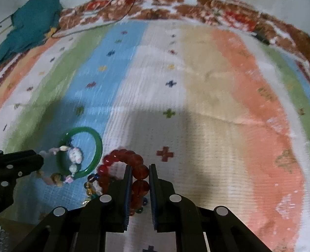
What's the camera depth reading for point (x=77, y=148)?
18.3 centimetres.
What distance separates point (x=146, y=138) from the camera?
18.6 centimetres.
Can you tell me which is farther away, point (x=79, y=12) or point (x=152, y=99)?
Point (x=79, y=12).
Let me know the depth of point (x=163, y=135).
18.7 centimetres.
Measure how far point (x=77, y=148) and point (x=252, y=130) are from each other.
25.1 centimetres.
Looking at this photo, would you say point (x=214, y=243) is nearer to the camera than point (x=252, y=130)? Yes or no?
Yes.
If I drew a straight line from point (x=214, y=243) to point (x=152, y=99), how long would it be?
19.7 centimetres.
